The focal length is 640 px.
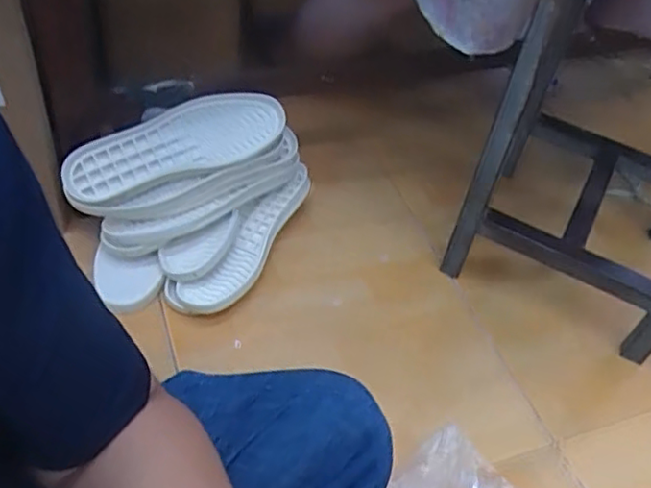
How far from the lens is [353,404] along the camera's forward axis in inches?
20.12

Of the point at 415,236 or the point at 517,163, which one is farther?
the point at 517,163

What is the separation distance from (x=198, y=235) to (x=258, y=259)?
0.286ft

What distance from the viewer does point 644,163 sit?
3.171 feet

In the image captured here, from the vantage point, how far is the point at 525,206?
1.089 m

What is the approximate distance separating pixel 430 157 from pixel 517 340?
0.404 meters

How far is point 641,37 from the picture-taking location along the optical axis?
3.735 feet

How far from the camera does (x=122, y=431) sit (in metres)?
0.326

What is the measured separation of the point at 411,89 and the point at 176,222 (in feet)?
1.644

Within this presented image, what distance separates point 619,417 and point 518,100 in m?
0.414

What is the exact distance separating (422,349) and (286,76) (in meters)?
0.634

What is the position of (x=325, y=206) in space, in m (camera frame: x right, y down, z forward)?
(-0.001, -0.058, 0.989)

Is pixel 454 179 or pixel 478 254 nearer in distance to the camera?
pixel 478 254

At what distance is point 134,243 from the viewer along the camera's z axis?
840 mm

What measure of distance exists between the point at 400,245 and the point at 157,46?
1.456ft

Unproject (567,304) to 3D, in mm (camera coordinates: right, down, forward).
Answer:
(345, 85, 913)

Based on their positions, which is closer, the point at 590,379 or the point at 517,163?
the point at 590,379

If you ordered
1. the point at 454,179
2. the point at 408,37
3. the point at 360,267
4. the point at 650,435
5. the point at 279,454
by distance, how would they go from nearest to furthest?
the point at 279,454 < the point at 650,435 < the point at 360,267 < the point at 408,37 < the point at 454,179

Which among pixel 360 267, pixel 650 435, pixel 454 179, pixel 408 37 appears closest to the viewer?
pixel 650 435

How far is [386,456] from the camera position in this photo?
0.521 meters

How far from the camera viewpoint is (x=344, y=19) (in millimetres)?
1050

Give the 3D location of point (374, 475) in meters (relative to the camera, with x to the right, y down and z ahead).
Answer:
(0.039, 0.184, 0.508)

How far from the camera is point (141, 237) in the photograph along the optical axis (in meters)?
0.841
